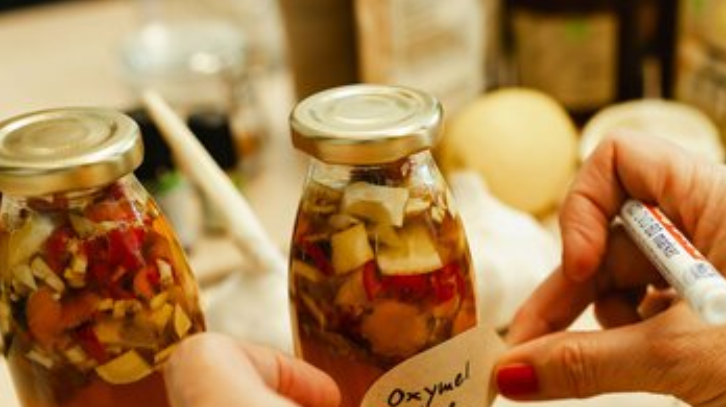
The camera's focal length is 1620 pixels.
The wooden stick — how wide is it in reality?
1.1 cm.
What's the yellow fruit at (516,147)'s width?
6.2 cm.
Which object lies further away from the lens, the yellow fruit at (516,147) or the glass bottle at (378,245)?
The yellow fruit.
Find the depth of the wooden stick.
62.4 cm.
